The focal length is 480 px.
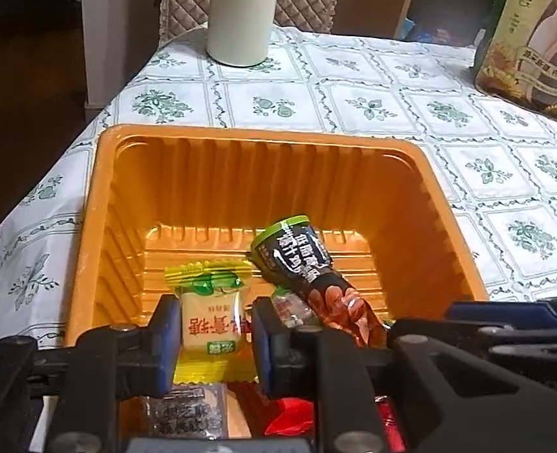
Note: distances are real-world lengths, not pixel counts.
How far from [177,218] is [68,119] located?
136.9cm

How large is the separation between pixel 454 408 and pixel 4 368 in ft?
0.262

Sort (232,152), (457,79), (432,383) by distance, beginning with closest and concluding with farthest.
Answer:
1. (432,383)
2. (232,152)
3. (457,79)

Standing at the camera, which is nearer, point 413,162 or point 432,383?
point 432,383

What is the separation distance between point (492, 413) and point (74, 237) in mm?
284

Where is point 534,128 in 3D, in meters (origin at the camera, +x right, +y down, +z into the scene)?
(0.311, -0.110, 0.512)

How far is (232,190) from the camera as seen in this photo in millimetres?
310

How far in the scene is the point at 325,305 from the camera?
278mm

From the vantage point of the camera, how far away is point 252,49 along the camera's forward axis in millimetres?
465

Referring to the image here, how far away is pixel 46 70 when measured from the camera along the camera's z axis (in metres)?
1.645

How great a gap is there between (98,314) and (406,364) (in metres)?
0.157

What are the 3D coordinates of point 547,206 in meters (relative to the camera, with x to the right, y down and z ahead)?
(0.262, -0.014, 0.414)

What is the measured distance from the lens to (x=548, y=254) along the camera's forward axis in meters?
0.370

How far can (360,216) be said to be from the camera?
0.339 m

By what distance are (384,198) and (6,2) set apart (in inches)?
98.29

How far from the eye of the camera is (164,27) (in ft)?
3.418

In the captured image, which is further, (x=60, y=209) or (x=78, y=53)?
(x=78, y=53)

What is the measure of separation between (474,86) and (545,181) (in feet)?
0.550

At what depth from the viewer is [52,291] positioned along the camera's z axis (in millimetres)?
267

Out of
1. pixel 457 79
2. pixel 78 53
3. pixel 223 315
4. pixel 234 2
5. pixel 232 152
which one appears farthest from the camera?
pixel 78 53

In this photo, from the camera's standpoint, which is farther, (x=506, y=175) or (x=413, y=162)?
(x=506, y=175)

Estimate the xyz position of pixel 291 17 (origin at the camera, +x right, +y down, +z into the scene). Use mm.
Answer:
(40, -505, 1094)

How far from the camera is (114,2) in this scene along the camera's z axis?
3.926ft
